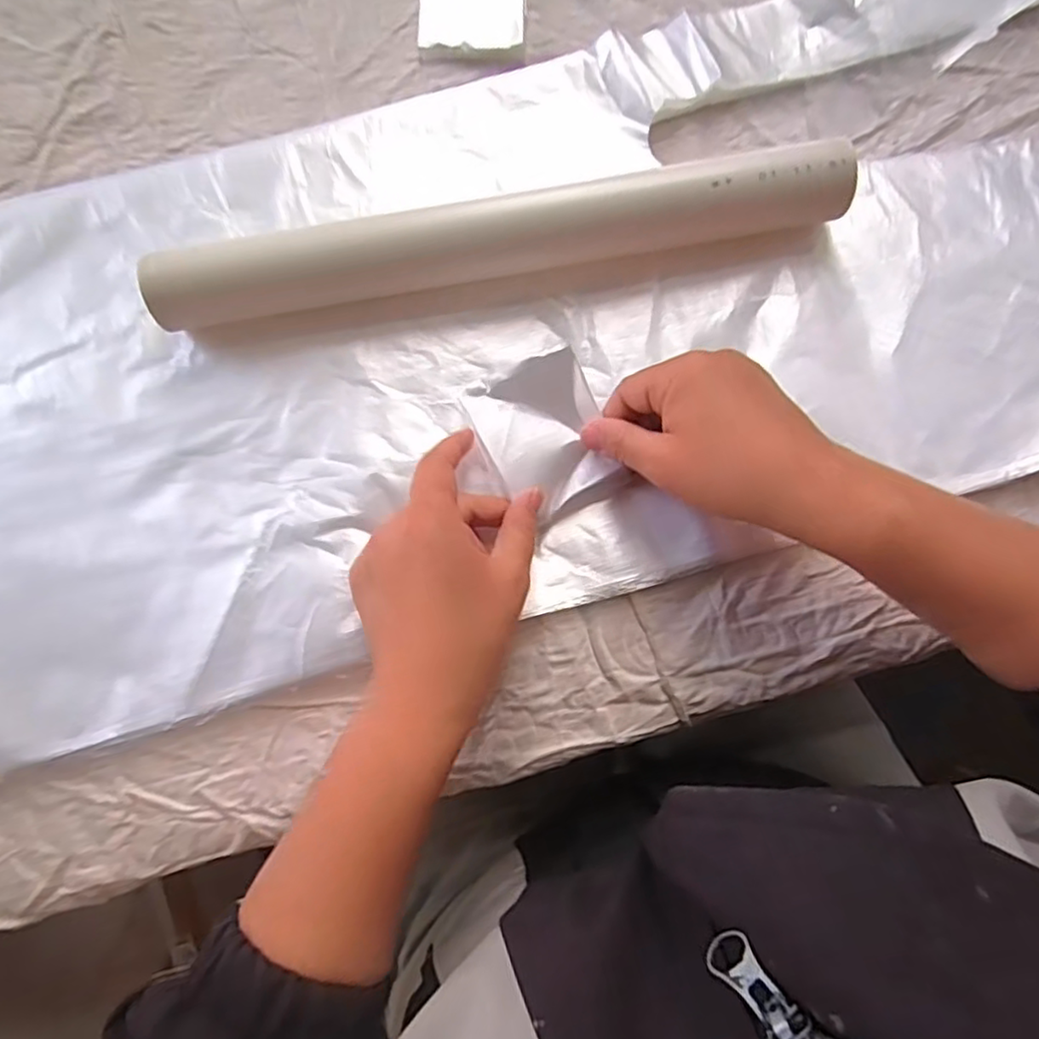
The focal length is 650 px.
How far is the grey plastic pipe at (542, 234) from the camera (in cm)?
33.8
